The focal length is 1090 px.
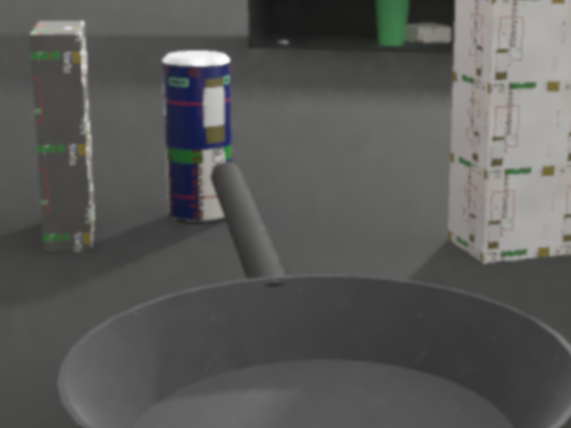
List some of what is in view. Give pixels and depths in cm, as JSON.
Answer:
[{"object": "pan", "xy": [319, 404], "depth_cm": 55.2}, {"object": "box", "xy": [565, 103], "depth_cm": 76.6}]

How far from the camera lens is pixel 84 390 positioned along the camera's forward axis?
504 mm

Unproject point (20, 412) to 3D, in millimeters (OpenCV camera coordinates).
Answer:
(-133, 100, 560)

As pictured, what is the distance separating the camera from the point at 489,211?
0.772m

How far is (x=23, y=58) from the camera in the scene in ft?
6.137

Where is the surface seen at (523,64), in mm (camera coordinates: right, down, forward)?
(166, -105, 749)

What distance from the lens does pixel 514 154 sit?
30.13 inches

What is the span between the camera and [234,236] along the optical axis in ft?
2.234

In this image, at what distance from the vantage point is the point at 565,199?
78.7 cm

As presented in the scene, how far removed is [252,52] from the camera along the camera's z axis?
1962 mm

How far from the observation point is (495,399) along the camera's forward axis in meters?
0.548
